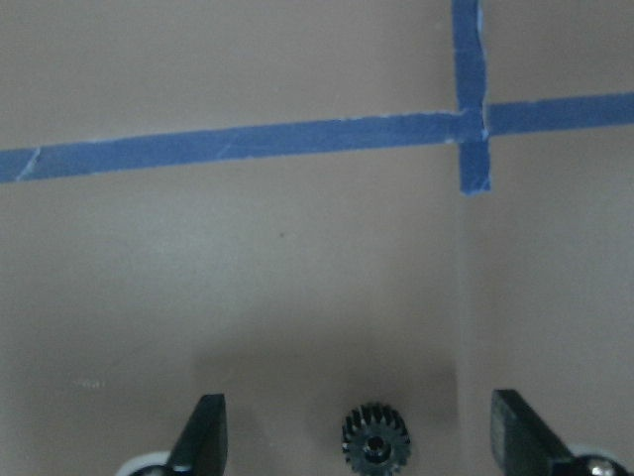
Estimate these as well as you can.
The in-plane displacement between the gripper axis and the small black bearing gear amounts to 0.6 cm to the right and 0.7 cm down.
